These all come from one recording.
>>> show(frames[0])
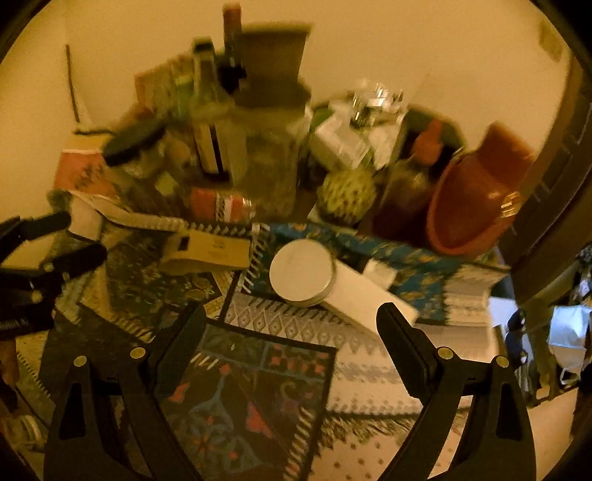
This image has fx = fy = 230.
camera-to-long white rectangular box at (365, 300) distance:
22.5 cm
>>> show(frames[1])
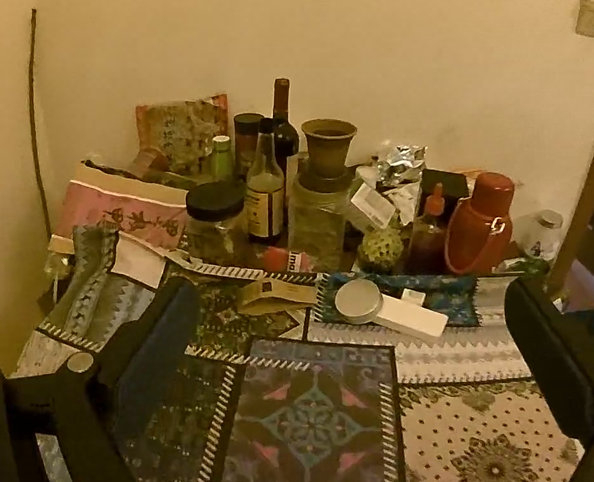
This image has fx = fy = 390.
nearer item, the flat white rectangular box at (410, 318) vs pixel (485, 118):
The flat white rectangular box at (410, 318)
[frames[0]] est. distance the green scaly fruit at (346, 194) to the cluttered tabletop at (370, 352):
19.3 cm
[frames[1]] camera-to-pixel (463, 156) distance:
81.8 cm
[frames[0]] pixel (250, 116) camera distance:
24.5 cm
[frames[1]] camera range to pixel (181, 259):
61.6 cm
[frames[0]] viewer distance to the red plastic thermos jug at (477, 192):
18.2 cm
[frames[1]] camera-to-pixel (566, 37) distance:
61.8 cm
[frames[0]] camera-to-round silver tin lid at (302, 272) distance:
20.6 cm
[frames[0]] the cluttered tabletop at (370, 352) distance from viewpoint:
21.0 cm
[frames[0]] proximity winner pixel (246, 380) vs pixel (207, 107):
Pixel (246, 380)
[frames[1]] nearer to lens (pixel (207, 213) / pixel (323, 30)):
Pixel (207, 213)
